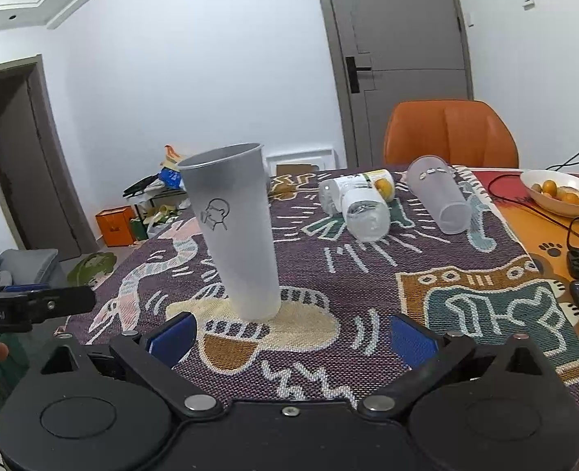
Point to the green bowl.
I can't find the green bowl in this picture.
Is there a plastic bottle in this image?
Yep
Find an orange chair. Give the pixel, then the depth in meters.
(x=448, y=133), 0.89 metres
